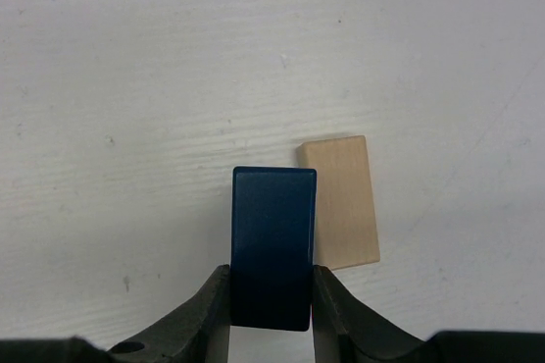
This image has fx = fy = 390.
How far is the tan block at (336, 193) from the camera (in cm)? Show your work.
True size ≈ 5.8 cm
Edge pixels: (329, 139), (347, 267)
Apparent size = sqrt((347 - 329)^2 + (267 - 139)^2) = 129 px
Distance = focal length * true size / apparent size = 390 * 5.8 / 129 = 17.5 cm
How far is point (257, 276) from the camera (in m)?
0.144
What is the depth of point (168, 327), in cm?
8.8
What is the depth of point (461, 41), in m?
0.188
